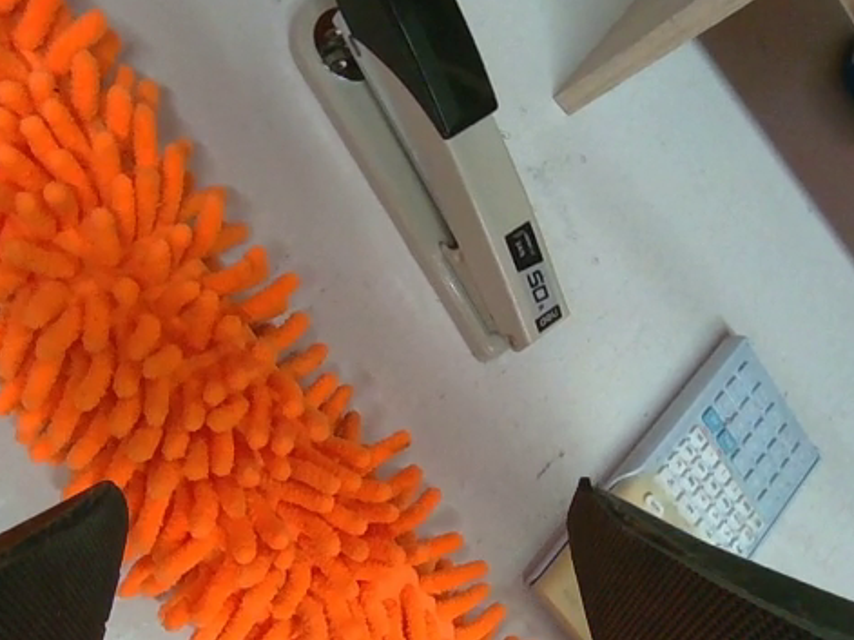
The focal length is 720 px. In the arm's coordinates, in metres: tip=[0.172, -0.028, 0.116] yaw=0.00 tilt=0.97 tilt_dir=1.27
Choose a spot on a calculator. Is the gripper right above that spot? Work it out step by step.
Calculator: at (718, 468)
Spot straight below the gripper: (257, 482)
Offset right in the picture: about 0.221 m
Offset up in the picture: about -0.002 m
Picture right, in the arm's axes = (cos(yaw), sin(yaw)) = (cos(0.00), sin(0.00)) = (1.000, 0.000)
Picture up, in the arm's axes = (-sin(yaw), cos(yaw)) = (0.000, 1.000)
Move = offset right * picture right + offset up * picture up = 0.221 * (1.000, 0.000) + (-0.002) * (0.000, 1.000) = (0.221, -0.002) m
Target = tip + move = (0.172, -0.028) + (0.221, -0.002) = (0.393, -0.030) m
Length of the move = sqrt(0.221^2 + (-0.002)^2) = 0.221 m
Lined up (within 0.02 m)? 0.221 >= 0.02, so no
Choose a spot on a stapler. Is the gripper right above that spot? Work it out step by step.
Stapler: at (387, 57)
Spot straight below the gripper: (257, 482)
Offset right in the picture: about 0.042 m
Offset up in the picture: about 0.137 m
Picture right, in the arm's axes = (cos(yaw), sin(yaw)) = (cos(0.00), sin(0.00)) = (1.000, 0.000)
Picture up, in the arm's axes = (-sin(yaw), cos(yaw)) = (0.000, 1.000)
Move = offset right * picture right + offset up * picture up = 0.042 * (1.000, 0.000) + 0.137 * (0.000, 1.000) = (0.042, 0.137) m
Target = tip + move = (0.172, -0.028) + (0.042, 0.137) = (0.214, 0.109) m
Length of the move = sqrt(0.042^2 + 0.137^2) = 0.143 m
Lined up (within 0.02 m)? 0.143 >= 0.02, so no
